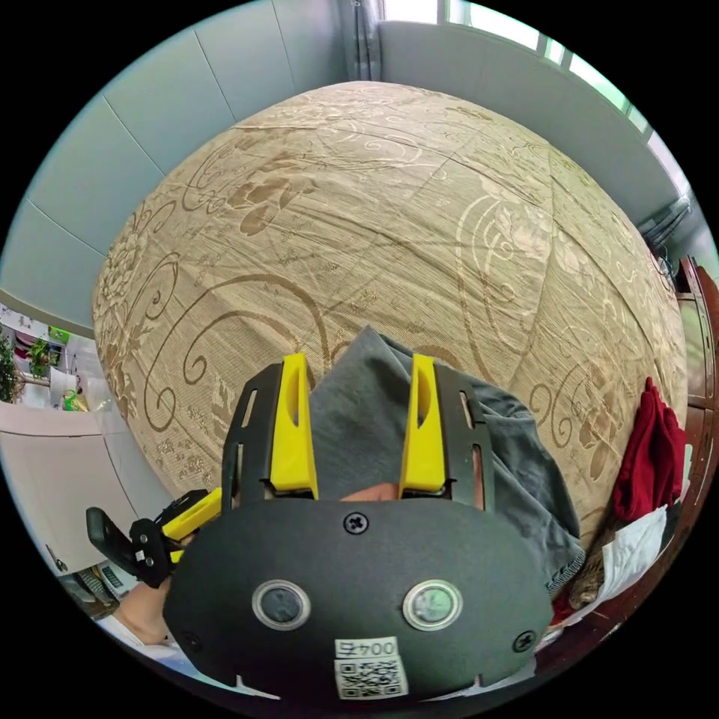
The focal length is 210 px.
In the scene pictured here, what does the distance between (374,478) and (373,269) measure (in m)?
0.26

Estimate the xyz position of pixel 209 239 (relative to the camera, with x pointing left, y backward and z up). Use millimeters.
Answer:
(285, -286, 235)

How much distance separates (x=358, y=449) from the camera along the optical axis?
208mm

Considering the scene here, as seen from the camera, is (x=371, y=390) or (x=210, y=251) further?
(x=210, y=251)

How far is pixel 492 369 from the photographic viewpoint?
0.24 metres

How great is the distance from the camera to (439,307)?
9.87 inches

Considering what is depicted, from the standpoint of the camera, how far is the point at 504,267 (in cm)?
25.7

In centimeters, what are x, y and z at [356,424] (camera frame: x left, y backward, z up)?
(0.5, -20.5, -5.9)

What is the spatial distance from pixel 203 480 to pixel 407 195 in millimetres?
542

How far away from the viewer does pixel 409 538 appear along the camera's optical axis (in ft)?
0.14

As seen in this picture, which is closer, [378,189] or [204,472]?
[204,472]

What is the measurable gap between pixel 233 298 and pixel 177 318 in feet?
0.41

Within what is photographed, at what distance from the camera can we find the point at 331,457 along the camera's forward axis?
0.21m

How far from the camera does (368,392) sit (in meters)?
0.21

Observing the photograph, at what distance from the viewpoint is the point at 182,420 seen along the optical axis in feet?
0.77

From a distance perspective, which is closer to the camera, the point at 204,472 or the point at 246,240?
the point at 204,472

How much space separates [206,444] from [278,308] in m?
0.21

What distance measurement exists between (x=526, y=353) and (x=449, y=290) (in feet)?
0.47

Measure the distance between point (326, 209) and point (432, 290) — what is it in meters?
0.21

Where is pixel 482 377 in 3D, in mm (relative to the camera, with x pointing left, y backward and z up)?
(-152, -237, -15)

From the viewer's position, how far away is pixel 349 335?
24.8 cm
